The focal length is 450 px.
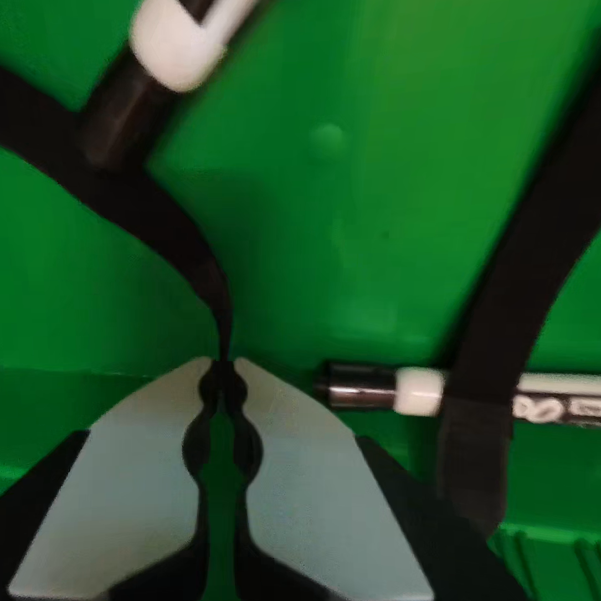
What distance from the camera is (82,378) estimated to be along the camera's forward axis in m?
0.169

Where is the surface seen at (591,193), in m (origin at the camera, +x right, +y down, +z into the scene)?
(0.067, -0.023, 0.129)

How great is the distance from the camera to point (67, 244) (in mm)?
140

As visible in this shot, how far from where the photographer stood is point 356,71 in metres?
0.115

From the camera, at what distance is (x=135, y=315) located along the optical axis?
15.6 centimetres

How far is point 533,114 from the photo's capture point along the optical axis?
0.401 feet

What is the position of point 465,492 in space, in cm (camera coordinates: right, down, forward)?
(5.0, 6.2, 14.2)

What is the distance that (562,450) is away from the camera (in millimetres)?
163

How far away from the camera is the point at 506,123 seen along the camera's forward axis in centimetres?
12.3

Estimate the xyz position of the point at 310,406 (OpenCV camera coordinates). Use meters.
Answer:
(0.001, 0.026, 0.106)

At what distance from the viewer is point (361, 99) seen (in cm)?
11.9

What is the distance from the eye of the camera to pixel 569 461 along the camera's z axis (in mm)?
160
